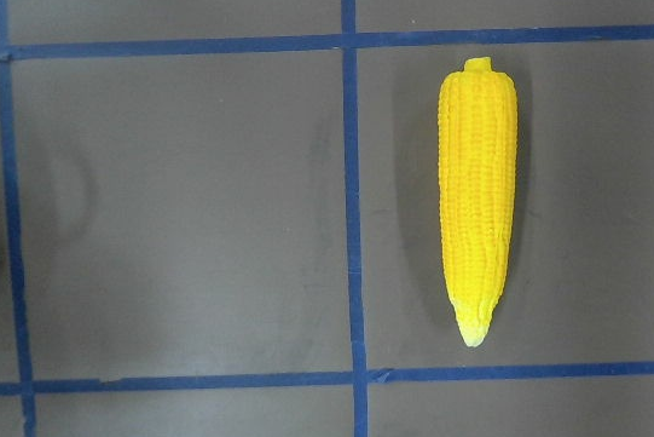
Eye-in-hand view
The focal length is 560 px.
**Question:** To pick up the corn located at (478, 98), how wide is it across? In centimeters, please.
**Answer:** 5 centimetres

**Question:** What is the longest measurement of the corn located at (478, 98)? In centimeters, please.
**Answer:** 19 centimetres

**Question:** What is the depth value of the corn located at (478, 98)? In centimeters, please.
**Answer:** 35 centimetres

